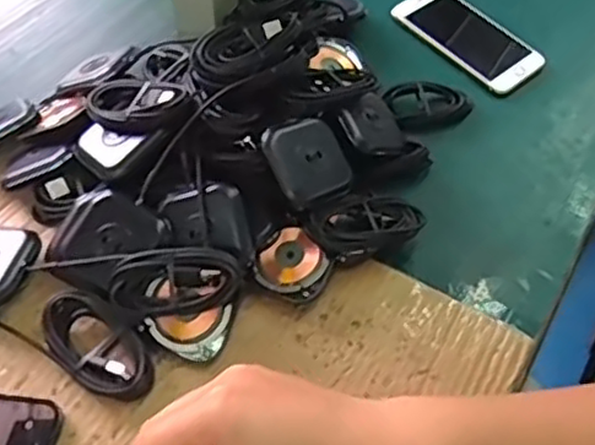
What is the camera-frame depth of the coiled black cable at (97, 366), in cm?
43.4
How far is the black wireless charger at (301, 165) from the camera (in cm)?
48.8
